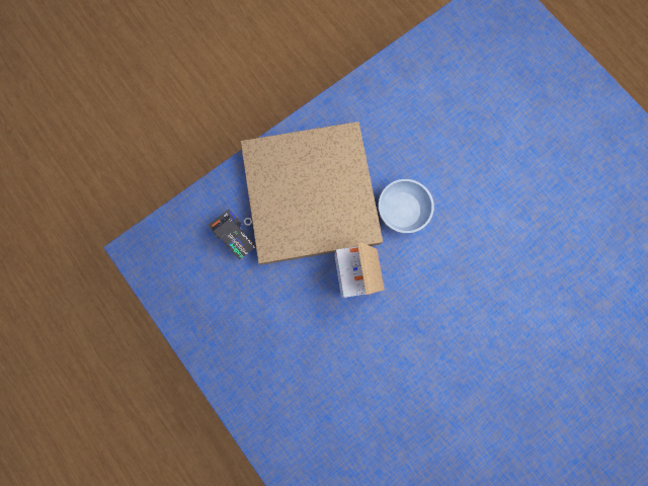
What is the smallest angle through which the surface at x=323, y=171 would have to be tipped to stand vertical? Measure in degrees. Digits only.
90
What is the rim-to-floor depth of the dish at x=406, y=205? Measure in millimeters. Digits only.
34
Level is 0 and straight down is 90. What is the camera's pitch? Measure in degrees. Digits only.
82
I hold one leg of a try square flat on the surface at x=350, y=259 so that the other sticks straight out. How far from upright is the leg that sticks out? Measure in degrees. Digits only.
0
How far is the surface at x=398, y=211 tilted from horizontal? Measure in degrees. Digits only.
0
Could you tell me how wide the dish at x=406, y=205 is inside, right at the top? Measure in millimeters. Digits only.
103
